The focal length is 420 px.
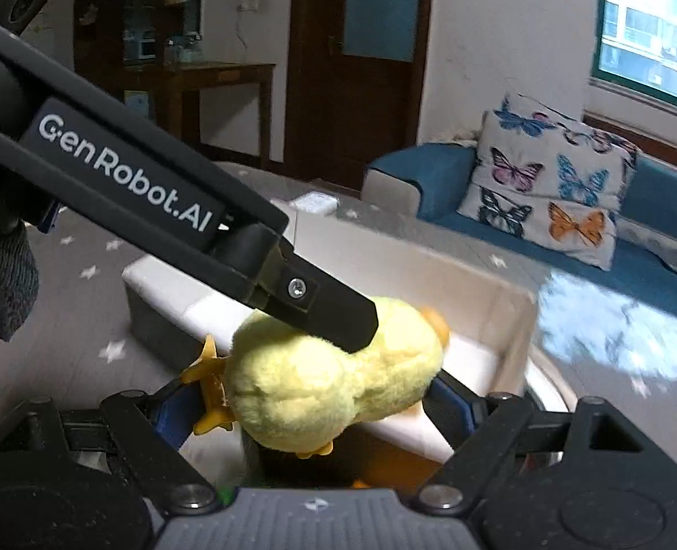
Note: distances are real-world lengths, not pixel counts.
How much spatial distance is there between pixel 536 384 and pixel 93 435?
34.9cm

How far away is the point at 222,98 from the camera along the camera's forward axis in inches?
102.13

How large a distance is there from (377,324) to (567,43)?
1.962 m

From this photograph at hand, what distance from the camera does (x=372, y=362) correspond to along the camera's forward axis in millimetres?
124

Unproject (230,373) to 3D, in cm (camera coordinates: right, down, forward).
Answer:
(-3.0, 2.8, 11.5)

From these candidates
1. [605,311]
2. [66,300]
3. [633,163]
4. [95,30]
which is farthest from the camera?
[95,30]

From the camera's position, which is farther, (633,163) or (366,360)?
(633,163)

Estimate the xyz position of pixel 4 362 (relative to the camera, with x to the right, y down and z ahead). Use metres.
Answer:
(-0.292, 0.079, 0.281)

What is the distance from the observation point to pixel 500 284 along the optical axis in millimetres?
333

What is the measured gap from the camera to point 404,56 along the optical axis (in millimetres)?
2128

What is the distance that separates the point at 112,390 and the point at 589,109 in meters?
2.369

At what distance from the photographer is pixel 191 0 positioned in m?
2.565

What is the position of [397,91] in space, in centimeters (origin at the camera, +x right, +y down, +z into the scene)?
(33.0, -100.0, 215.5)

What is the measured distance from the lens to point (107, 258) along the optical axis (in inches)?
17.54

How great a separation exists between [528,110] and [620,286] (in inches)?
30.30

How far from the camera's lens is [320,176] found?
2.658 metres

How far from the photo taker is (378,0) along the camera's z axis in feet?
6.768

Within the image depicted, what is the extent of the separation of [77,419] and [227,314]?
0.298m

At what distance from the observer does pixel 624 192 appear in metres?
1.291

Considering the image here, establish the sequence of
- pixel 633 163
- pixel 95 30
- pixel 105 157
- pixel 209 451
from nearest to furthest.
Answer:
pixel 105 157, pixel 209 451, pixel 633 163, pixel 95 30

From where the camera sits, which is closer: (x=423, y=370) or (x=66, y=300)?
(x=423, y=370)

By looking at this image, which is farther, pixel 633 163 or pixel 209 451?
pixel 633 163

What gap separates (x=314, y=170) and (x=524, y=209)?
155.8 centimetres
